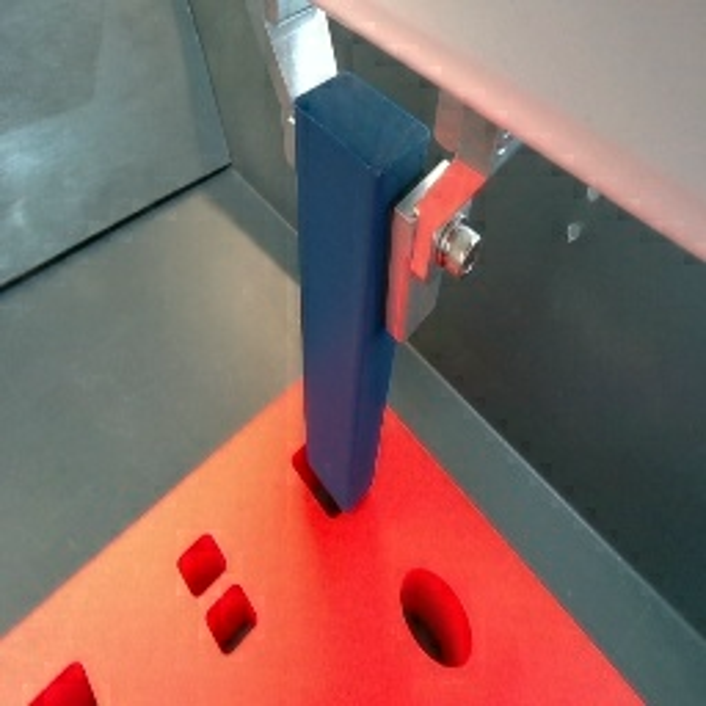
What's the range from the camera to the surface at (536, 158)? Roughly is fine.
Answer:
The surface at (536, 158) sits about 10 inches away.
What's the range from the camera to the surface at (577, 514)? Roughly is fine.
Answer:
The surface at (577, 514) sits about 11 inches away.
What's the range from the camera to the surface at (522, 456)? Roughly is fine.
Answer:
The surface at (522, 456) sits about 12 inches away.
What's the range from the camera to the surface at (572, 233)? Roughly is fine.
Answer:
The surface at (572, 233) sits about 10 inches away.
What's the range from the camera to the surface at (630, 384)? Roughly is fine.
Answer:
The surface at (630, 384) sits about 10 inches away.
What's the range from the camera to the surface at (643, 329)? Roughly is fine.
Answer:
The surface at (643, 329) sits about 9 inches away.
